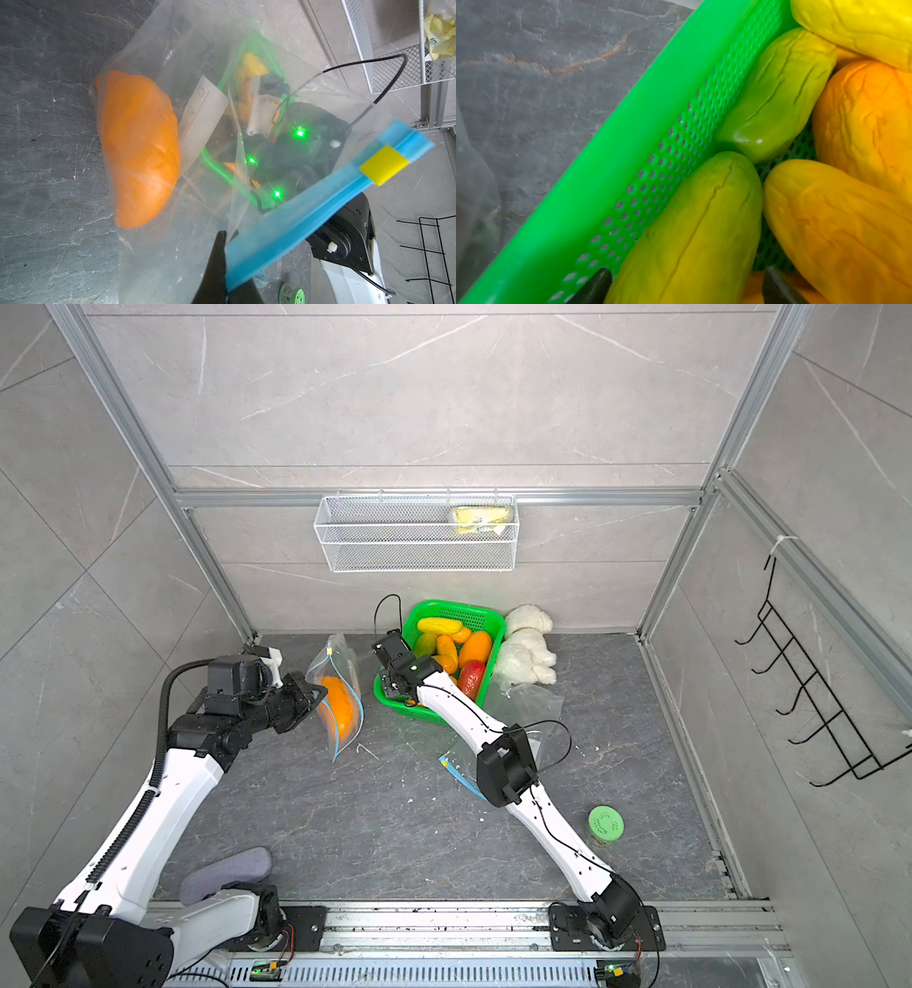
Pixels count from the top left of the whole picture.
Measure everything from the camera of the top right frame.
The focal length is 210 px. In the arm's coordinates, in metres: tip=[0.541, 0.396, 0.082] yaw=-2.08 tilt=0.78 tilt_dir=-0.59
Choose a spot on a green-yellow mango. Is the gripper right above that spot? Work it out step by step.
Green-yellow mango: pixel (688, 231)
Where the gripper would land: (692, 277)
Offset right in the image ≈ -0.004 m
Offset up in the image ≈ 0.019 m
Image right, in the arm's axes = (cos(yaw), sin(yaw)) = (cos(-2.08), sin(-2.08)) = (-0.487, -0.873)
Image up, in the arm's axes = (-sin(yaw), cos(yaw)) = (0.873, -0.487)
Move = offset right · image right + offset up · image up = -0.004 · (-0.487, -0.873) + 0.019 · (0.873, -0.487) = (0.019, -0.006) m
New position = tip + move = (0.541, 0.396) + (0.019, -0.006) = (0.560, 0.390) m
Distance to move = √(0.019² + (-0.006)²) = 0.01992 m
Lined up (within 0.02 m)? 0.01992 < 0.02, so yes
